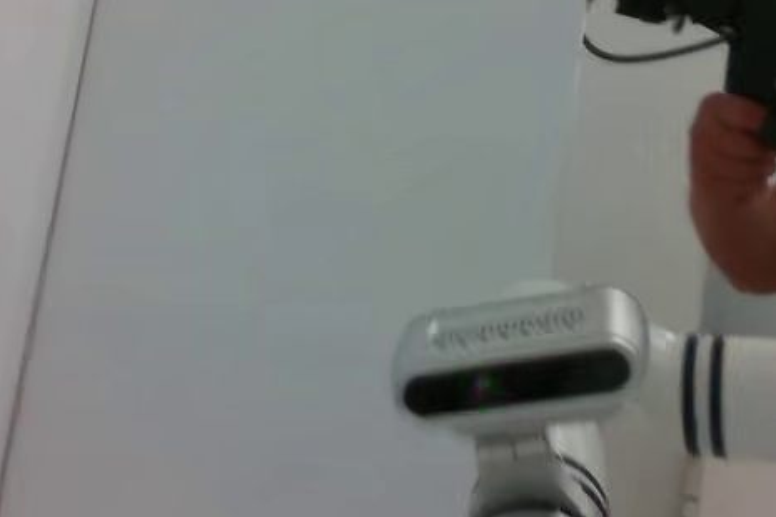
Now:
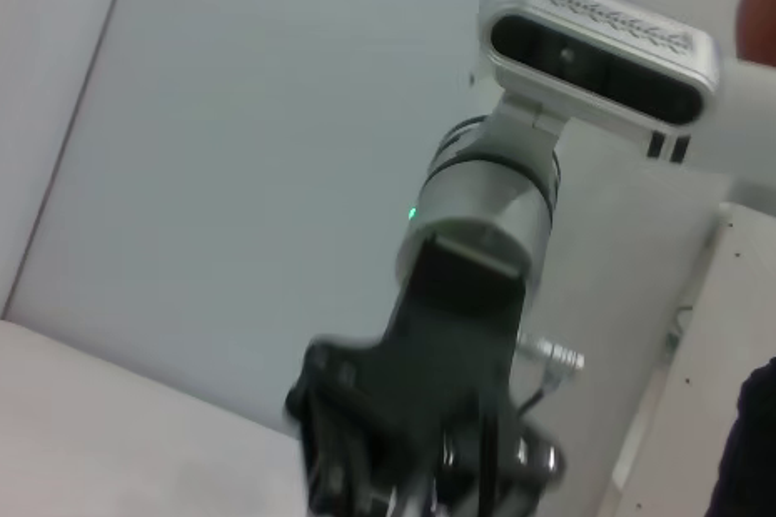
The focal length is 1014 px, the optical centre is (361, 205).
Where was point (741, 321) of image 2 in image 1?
[748, 499]
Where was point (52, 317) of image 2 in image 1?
out of view
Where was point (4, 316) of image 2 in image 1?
out of view
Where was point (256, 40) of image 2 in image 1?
[194, 354]
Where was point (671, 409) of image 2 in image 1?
out of view
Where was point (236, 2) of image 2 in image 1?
[165, 317]
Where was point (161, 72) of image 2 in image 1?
[92, 411]
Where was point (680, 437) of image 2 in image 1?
out of view
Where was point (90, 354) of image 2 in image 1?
out of view
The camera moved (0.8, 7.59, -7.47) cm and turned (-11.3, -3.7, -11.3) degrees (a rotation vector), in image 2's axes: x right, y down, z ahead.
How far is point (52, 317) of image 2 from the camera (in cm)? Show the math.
Same point in image 1: out of view, so can't triangulate
Estimated depth ≈ 85.4 cm
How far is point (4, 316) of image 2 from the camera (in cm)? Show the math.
Same point in image 1: out of view, so can't triangulate
Estimated depth ≈ 85.4 cm
